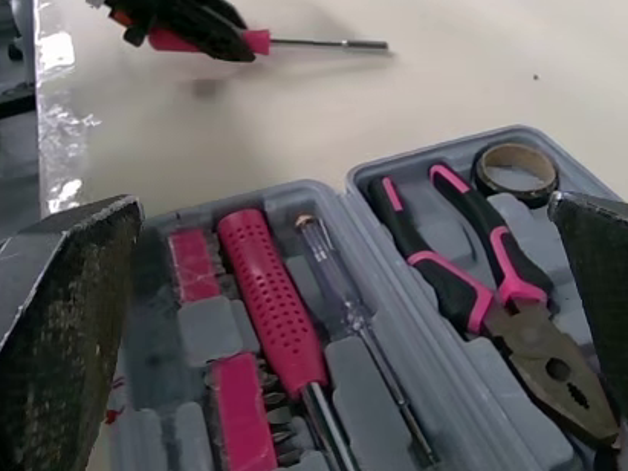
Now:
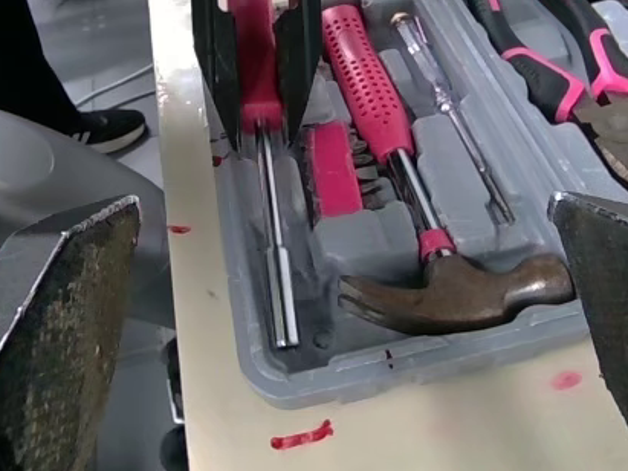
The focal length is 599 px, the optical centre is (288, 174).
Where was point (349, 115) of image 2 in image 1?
[257, 342]
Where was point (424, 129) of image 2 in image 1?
[336, 356]
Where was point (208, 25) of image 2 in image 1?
hidden
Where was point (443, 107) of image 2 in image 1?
[355, 326]
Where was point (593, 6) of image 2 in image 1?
[489, 201]
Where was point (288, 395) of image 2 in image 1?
out of view
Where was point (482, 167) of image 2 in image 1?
[400, 399]
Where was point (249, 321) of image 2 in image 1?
out of view
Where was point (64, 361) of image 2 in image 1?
on the gripper
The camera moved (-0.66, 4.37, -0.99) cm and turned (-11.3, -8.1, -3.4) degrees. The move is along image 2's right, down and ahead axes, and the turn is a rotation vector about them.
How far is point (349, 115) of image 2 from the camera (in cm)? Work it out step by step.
Same point in image 1: (257, 342)
Lens distortion: small
Corrected for the turn = (257, 342) rotated by (11.3, 8.1, 3.4) degrees = (336, 220)
Shift in y = 220 - 115 = 105 px
Pixels from centre = 220 - 174 = 46 px
Depth = (focal length × move down - pixels from centre × move ahead) / shift = (599 × 4.37 - 46 × (-0.99)) / 105 = (2617.63 - (-45.54)) / 105 = 2663.17 / 105 = 25.4 cm
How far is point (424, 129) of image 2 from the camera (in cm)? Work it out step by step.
Same point in image 1: (336, 356)
Lens distortion: small
Corrected for the turn = (336, 356) rotated by (11.3, 8.1, 3.4) degrees = (412, 240)
Shift in y = 240 - 129 = 111 px
Pixels from centre = 240 - 174 = 66 px
Depth = (focal length × move down - pixels from centre × move ahead) / shift = (599 × 4.37 - 66 × (-0.99)) / 111 = (2617.63 - (-65.34)) / 111 = 2682.97 / 111 = 24.2 cm
